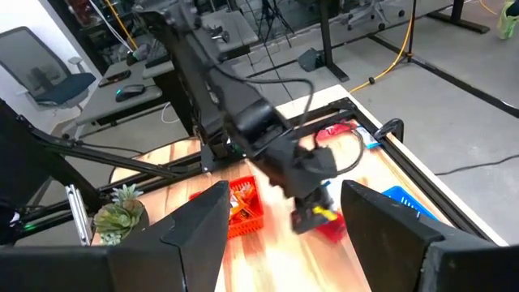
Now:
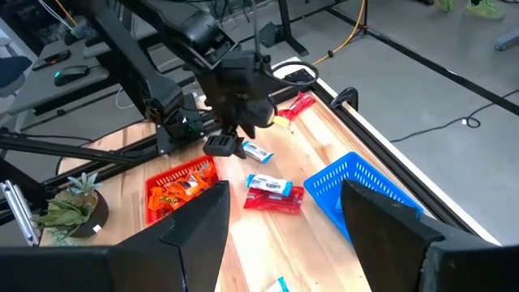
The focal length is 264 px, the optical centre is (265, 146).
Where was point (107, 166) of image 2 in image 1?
[154, 179]
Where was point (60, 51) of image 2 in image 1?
[122, 71]
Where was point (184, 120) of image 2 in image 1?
[228, 141]
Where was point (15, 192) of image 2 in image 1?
[76, 196]
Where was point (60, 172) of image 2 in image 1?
[112, 180]
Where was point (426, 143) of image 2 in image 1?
[476, 179]
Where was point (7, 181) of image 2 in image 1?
[72, 185]
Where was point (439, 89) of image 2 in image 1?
[492, 122]
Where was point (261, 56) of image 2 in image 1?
moved
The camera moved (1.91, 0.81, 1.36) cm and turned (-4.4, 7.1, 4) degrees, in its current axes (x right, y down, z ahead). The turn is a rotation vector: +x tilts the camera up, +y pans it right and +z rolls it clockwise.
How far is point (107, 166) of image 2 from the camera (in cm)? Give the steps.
Match in image 1: (154, 179)
Lens distortion: small
Corrected for the turn = (154, 179) rotated by (4.4, -7.1, -4) degrees = (116, 169)
Disparity in x = 116 − 107 = 9 px, too small to triangulate
Estimated depth ≈ 67.2 cm
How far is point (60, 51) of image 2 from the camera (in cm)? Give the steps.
Match in image 1: (122, 71)
Lens distortion: small
Corrected for the turn = (122, 71) rotated by (4.4, -7.1, -4) degrees = (66, 54)
Disparity in x = 66 − 60 = 6 px, too small to triangulate
Estimated depth ≈ 118.5 cm
